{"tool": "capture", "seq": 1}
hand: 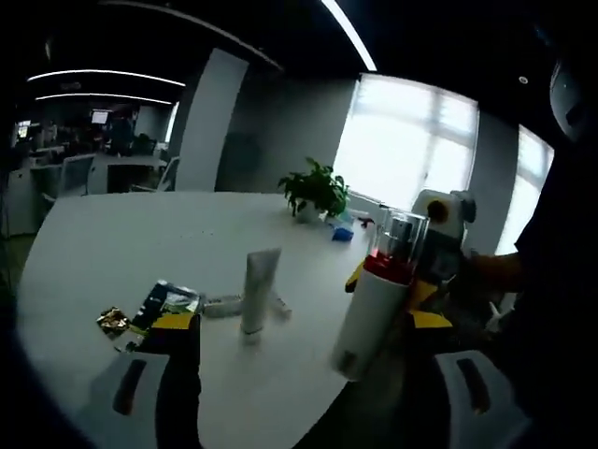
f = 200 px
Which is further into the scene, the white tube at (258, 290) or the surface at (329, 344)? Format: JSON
{"value": "surface at (329, 344)"}
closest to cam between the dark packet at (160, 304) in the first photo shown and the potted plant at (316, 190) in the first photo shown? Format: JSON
{"value": "dark packet"}
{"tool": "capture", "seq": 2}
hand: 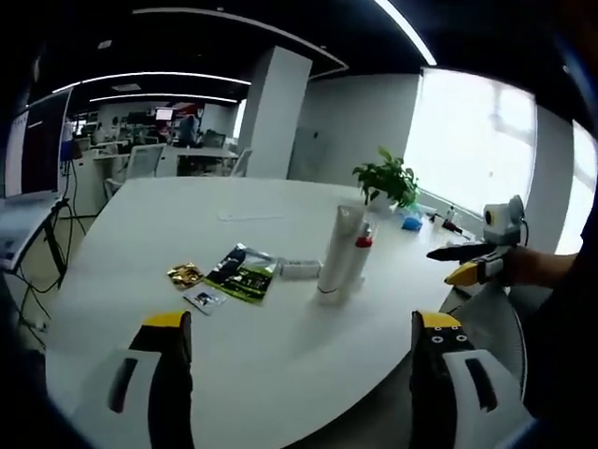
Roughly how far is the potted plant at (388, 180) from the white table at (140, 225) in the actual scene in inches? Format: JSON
{"value_in": 43.6}
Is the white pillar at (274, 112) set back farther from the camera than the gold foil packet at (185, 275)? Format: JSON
{"value": true}
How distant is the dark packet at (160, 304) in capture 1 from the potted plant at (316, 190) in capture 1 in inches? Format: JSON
{"value_in": 35.4}
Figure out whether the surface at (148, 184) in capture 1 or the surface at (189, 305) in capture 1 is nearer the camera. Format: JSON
{"value": "surface at (189, 305) in capture 1"}
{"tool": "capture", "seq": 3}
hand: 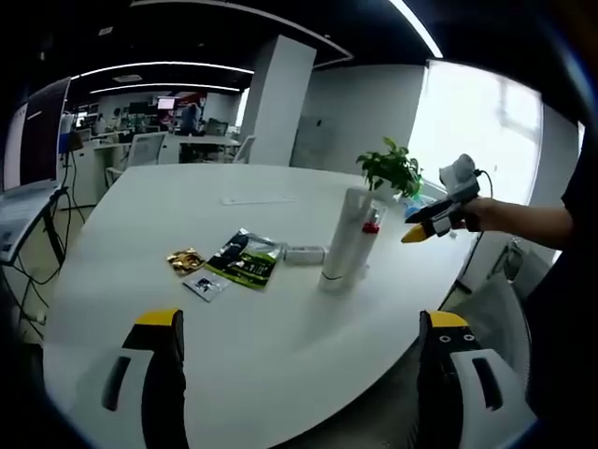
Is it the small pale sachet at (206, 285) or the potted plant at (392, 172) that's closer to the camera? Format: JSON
{"value": "small pale sachet"}
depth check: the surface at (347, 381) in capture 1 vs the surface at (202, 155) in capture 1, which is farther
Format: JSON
{"value": "surface at (202, 155) in capture 1"}
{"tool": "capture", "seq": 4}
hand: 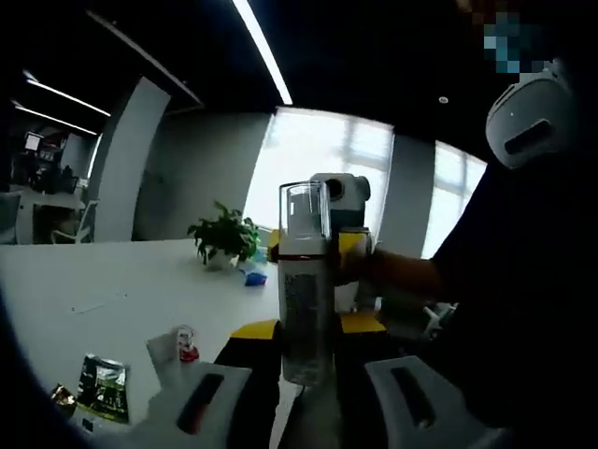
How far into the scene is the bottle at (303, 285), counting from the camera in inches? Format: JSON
{"value_in": 3.8}
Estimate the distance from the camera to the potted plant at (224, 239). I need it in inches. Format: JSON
{"value_in": 38.8}
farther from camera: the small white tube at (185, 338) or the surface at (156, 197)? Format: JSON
{"value": "surface at (156, 197)"}
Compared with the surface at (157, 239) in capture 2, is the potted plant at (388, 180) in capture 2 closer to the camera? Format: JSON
{"value": false}
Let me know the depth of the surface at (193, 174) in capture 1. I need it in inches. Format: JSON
{"value_in": 102.6}
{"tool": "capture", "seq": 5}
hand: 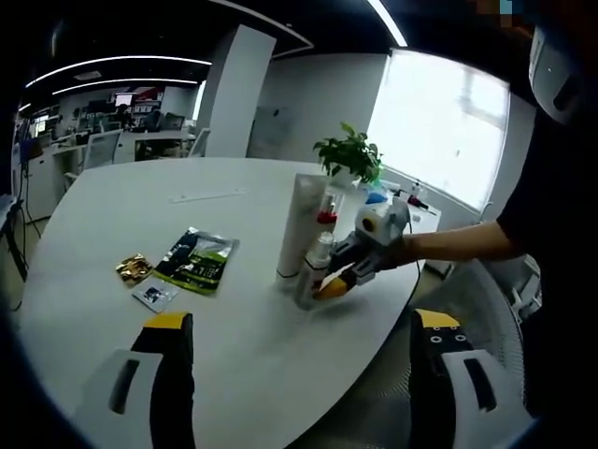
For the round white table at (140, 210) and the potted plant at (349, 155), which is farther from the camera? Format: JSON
{"value": "potted plant"}
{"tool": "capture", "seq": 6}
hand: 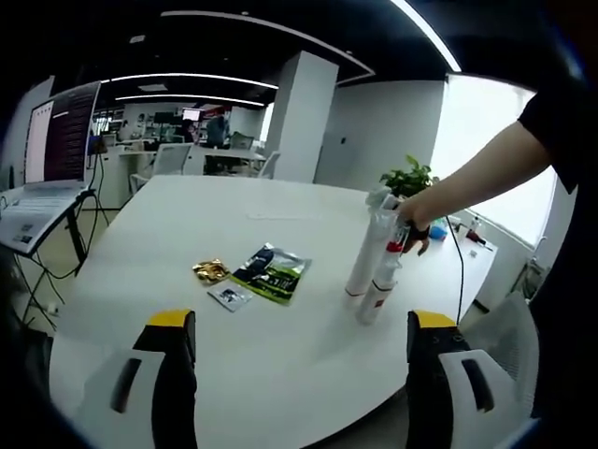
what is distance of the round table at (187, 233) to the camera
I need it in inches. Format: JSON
{"value_in": 17.1}
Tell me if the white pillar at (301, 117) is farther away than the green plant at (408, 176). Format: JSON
{"value": true}
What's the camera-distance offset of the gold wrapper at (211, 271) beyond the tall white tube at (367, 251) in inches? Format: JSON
{"value_in": 2.0}
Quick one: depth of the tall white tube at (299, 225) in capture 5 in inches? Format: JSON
{"value_in": 10.2}
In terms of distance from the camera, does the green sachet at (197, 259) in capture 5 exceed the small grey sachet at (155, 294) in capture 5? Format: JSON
{"value": true}
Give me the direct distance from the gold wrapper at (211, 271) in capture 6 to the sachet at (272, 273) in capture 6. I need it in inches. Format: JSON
{"value_in": 4.7}
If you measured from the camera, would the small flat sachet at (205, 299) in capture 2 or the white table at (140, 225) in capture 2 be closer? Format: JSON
{"value": "small flat sachet"}
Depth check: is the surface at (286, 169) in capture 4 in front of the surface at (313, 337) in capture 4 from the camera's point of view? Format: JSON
{"value": false}
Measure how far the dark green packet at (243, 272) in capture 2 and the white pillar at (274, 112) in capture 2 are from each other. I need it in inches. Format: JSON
{"value_in": 116.5}
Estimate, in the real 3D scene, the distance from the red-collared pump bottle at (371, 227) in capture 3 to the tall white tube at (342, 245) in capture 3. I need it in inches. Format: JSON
{"value_in": 2.3}
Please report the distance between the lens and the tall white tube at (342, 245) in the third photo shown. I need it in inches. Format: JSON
{"value_in": 11.8}
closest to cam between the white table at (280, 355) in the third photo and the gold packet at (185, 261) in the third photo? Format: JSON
{"value": "white table"}
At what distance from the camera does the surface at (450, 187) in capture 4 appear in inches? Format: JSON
{"value_in": 86.0}
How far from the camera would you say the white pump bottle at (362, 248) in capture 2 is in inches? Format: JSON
{"value_in": 12.7}
